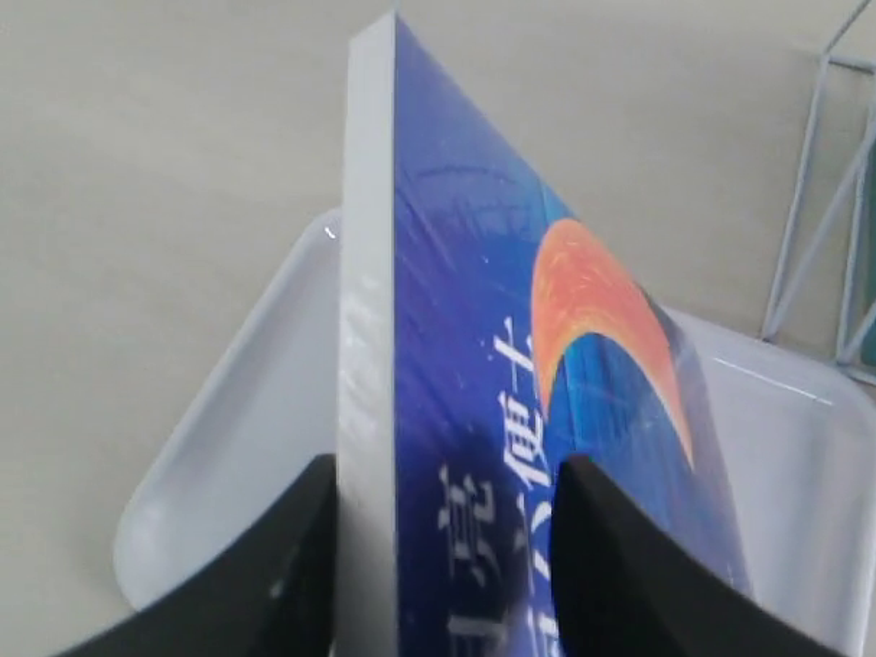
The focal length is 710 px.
The three-part move needed to put the fingertips on the blue book at (x=505, y=350) is 10 millimetres right, 19 millimetres up and 22 millimetres forward.
Centering the tool tip on the white tray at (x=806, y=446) calls for a sideways translation of 142 millimetres right.
